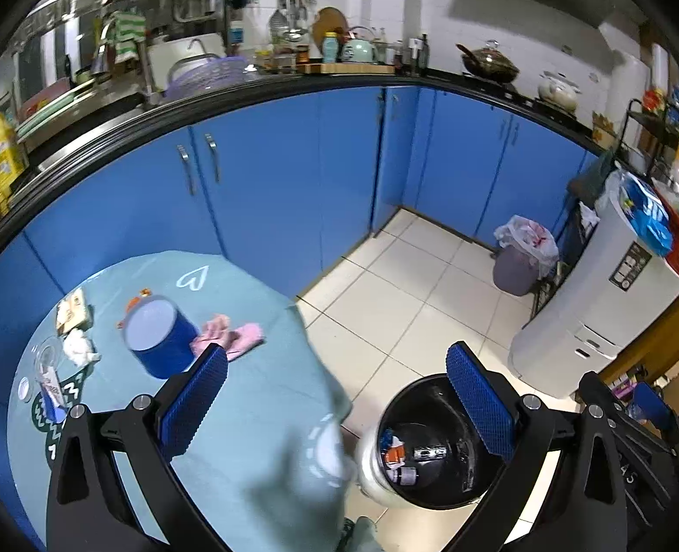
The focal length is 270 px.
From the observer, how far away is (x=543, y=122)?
0.737 metres

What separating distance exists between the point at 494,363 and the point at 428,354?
278 millimetres

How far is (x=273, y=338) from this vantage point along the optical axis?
10.49 inches

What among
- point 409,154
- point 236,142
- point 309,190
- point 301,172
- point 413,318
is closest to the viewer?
point 236,142

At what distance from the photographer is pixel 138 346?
7.62 inches

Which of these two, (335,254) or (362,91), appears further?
(335,254)

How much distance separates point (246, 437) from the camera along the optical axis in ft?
0.634

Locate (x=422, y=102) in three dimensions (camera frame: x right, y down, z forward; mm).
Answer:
(399, -827, 1044)

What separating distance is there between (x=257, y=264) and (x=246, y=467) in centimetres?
63.4

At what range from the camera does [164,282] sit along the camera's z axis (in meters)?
0.318

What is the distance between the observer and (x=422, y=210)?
143.4 cm

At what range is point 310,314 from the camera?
3.315 feet

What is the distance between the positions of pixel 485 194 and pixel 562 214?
411 mm

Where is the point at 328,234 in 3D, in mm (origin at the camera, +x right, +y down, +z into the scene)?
(-42, -156, 1001)

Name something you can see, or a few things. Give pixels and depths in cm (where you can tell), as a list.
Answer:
- black trash bin [450,490]: 36.1 cm
- white crumpled tissue [79,347]
- snack packet [72,310]
- blue wrapper [51,397]
- teal cloth [233,412]: 20.8 cm
- blue round tin [159,342]: 20.0 cm

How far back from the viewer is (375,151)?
0.981 meters

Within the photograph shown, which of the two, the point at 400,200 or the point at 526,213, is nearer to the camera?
the point at 526,213

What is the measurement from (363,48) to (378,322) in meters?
1.305
